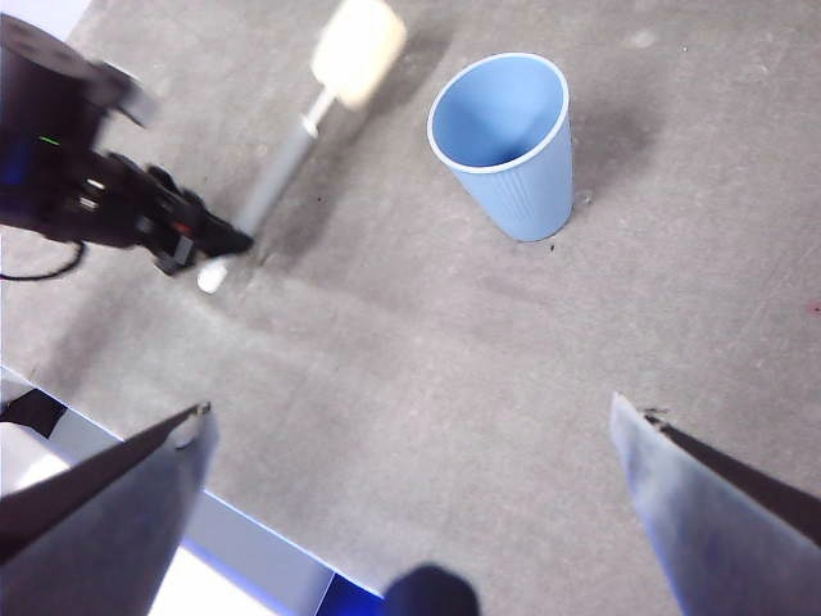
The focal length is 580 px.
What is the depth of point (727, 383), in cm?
33.1
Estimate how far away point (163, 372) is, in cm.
49.7
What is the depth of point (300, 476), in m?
0.411
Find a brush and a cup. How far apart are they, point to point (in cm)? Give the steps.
Brush: at (293, 144), depth ≈ 50.6 cm
Cup: at (503, 144), depth ≈ 39.9 cm
Difference in the image plane ≈ 17.1 cm
Depth difference = 50.6 − 39.9 = 10.7 cm
Distance = √(difference in the image plane² + depth difference²) = √(17.1² + 10.7²) = 20.2 cm
